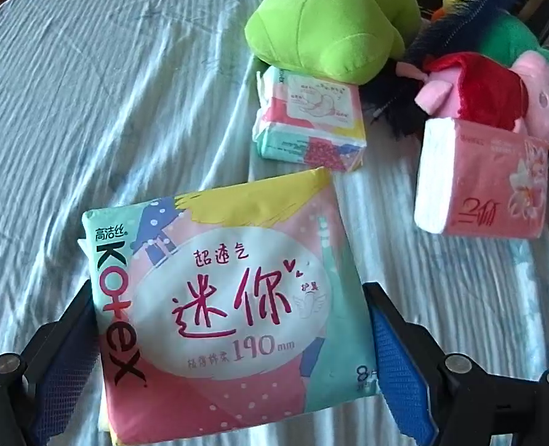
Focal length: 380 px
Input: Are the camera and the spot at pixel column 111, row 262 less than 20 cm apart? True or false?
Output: True.
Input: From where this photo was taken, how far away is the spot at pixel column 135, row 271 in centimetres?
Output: The spot at pixel column 135, row 271 is at a depth of 10 cm.
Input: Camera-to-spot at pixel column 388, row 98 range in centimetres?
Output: The spot at pixel column 388, row 98 lies at roughly 36 cm from the camera.
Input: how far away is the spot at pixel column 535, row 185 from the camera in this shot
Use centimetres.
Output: The camera's distance to the spot at pixel column 535, row 185 comes out to 27 cm.
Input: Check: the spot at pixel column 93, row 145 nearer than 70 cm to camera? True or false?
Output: True.
